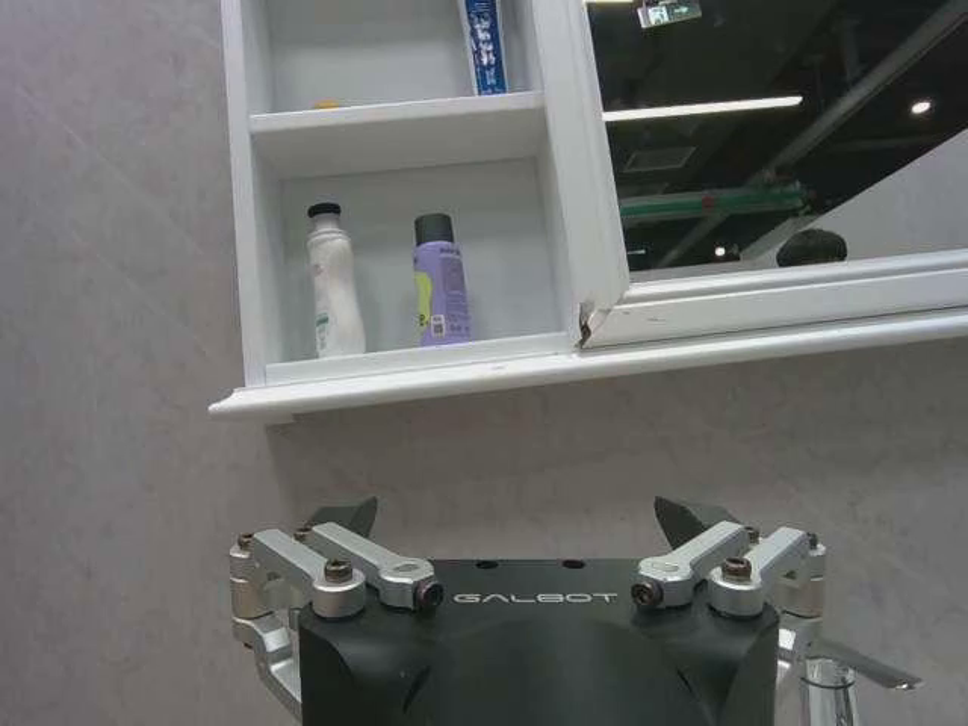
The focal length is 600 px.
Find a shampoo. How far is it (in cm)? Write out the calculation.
Position in the image: (440, 282)
Endpoints: (433, 213), (446, 344)
Apparent size = sqrt((446 - 433)^2 + (344 - 213)^2) = 132 px
Real size ≈ 12.0 cm
Depth = focal length * real size / apparent size = 600 * 12.0 / 132 = 54.5 cm
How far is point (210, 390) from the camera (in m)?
0.586
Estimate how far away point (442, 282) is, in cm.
51.4
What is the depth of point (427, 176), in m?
0.617
